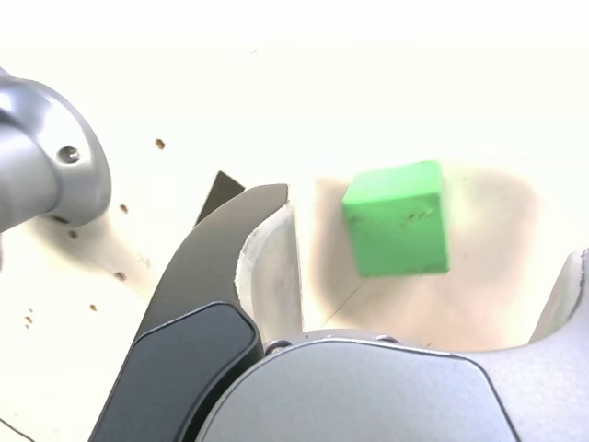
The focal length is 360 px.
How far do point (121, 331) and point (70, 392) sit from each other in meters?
0.190

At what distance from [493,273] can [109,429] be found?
191 mm

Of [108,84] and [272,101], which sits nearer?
[272,101]

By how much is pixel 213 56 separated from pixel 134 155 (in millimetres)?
88

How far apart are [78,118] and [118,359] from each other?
0.831ft

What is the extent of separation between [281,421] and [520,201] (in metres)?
0.166

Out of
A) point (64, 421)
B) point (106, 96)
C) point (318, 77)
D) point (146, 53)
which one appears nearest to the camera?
point (318, 77)

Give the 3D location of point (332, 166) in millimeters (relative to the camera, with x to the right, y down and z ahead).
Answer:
(22, -29, 192)

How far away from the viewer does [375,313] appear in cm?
22.8

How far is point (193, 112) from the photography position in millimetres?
205

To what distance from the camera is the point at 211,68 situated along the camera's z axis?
189 millimetres

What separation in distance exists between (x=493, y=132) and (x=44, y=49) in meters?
0.257

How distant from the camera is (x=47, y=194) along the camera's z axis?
230 millimetres

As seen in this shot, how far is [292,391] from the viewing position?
0.177 feet

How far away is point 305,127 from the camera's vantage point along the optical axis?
18.7cm

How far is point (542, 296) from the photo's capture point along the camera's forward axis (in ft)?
0.612

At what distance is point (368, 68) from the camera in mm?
165

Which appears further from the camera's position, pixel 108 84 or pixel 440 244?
pixel 108 84

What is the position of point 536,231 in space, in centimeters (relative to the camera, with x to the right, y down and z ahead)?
(11.9, 0.5, 17.3)

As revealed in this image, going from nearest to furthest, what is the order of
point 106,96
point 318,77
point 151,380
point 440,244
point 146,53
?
point 151,380 < point 440,244 < point 318,77 < point 146,53 < point 106,96

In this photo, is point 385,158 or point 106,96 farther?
point 106,96

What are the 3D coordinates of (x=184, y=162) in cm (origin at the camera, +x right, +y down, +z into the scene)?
(-6.6, -3.6, 22.2)

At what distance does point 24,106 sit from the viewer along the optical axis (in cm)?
21.9
